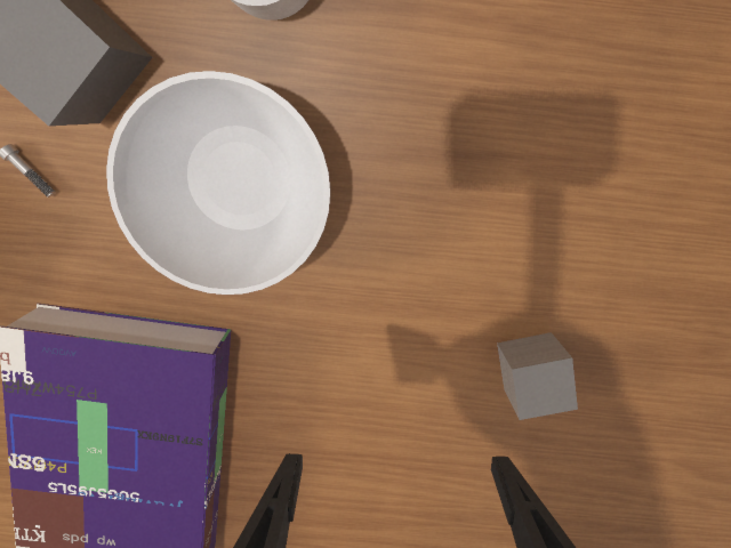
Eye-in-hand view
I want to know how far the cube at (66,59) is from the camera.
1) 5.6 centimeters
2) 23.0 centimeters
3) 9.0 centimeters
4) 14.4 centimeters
2
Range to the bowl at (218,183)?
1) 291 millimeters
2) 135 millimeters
1
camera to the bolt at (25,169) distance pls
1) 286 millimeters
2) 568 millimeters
1
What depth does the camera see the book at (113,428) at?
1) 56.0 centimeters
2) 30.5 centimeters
2
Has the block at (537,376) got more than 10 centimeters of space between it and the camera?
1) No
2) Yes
2
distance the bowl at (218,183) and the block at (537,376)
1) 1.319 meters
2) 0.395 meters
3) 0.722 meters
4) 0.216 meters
4
